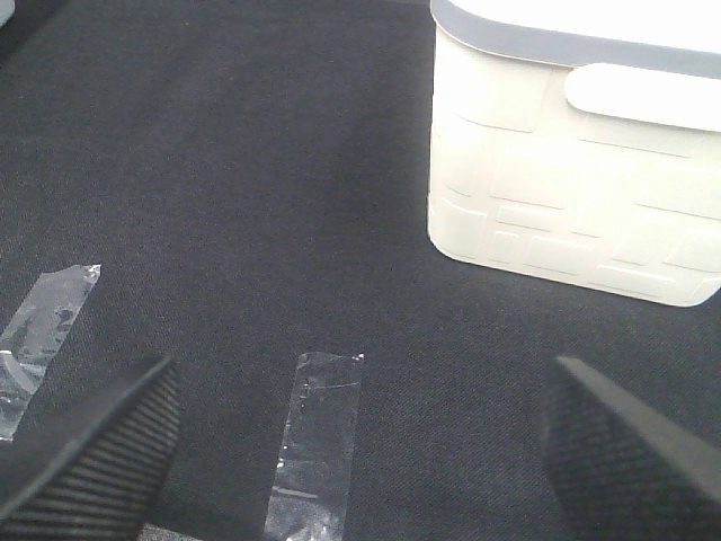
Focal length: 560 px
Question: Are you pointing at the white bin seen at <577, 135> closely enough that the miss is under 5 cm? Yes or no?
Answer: No

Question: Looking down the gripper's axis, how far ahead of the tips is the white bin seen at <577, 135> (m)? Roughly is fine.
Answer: 0.20 m

